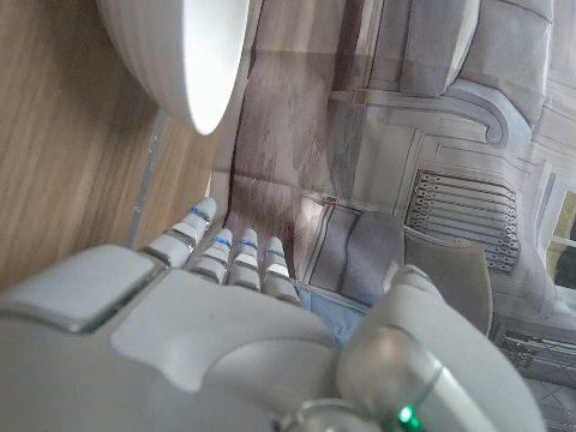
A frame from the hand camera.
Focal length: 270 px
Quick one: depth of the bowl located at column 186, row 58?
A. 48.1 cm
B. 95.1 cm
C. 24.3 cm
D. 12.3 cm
D
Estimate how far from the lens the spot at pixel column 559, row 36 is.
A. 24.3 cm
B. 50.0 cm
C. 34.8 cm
B
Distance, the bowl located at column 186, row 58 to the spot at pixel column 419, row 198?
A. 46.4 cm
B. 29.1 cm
A
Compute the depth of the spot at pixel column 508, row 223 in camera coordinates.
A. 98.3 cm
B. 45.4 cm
B
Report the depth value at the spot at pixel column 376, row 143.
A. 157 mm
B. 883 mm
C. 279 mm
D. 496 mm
D
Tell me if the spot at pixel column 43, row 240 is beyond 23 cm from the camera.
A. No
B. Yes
A
